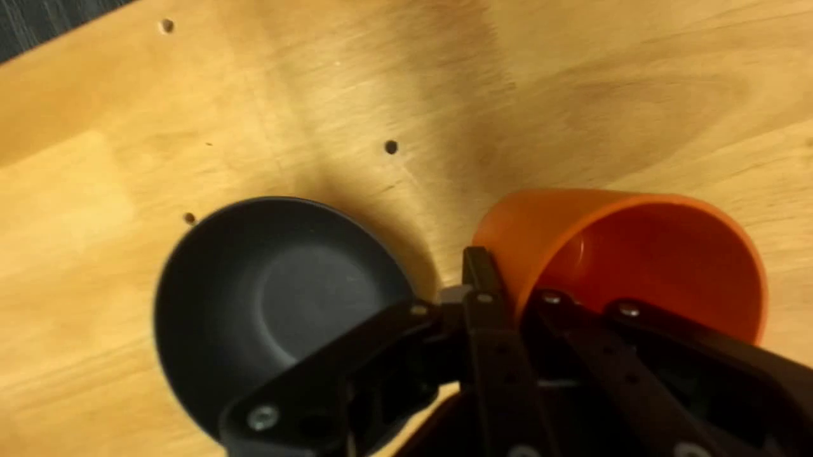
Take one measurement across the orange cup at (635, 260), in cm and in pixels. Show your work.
Physical size: about 10.0 cm
Endpoints: (472, 242), (765, 275)
Apparent size = sqrt((765 - 472)^2 + (275 - 242)^2) = 295 px
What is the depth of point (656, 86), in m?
0.285
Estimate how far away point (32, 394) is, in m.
0.391
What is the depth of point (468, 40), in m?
0.297
